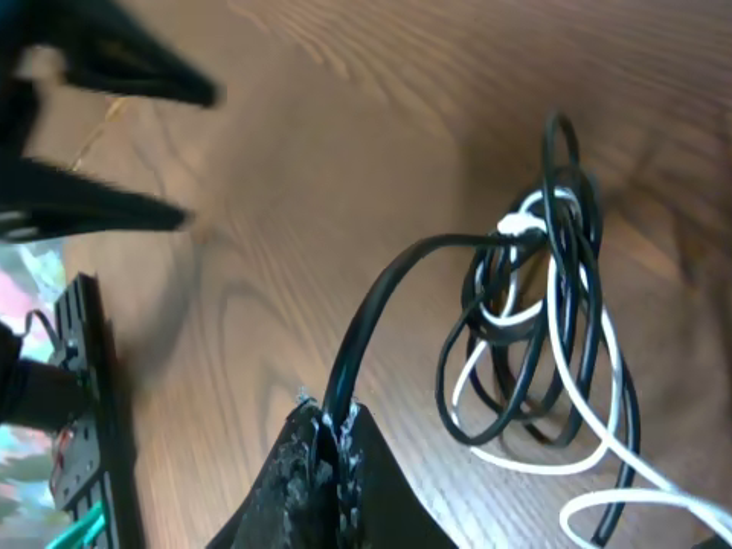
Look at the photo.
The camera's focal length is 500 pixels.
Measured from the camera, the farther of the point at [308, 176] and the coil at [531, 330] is the point at [308, 176].
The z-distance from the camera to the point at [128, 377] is forty-eight centimetres.
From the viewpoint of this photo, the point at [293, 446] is eight centimetres away.
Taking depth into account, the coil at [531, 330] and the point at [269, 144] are thirty-five centimetres apart.
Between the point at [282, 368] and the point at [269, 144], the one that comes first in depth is the point at [282, 368].
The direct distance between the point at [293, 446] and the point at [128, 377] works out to forty-seven centimetres.
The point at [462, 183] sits thirty-four centimetres from the camera.
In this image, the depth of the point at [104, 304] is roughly fifty-eight centimetres.
